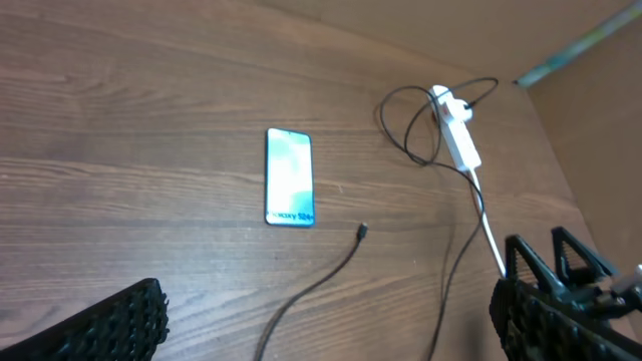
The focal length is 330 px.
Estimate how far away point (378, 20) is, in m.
0.72
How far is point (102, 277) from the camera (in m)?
0.35
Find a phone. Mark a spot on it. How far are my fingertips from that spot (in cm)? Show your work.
Where the fingertips would meet: pixel (318, 296), depth ≈ 9.5 cm
Phone: pixel (288, 144), depth ≈ 52.3 cm
Ahead = object depth − fingertip depth = 52.3 − 9.5 = 42.8 cm
Right of the fingertips ≈ -5.3 cm
Down from the fingertips ≈ -9.2 cm
Distance = √(ahead² + right² + down²) = √(42.8² + (-5.3)² + (-9.2)²) = 44.1 cm
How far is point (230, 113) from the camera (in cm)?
50.7
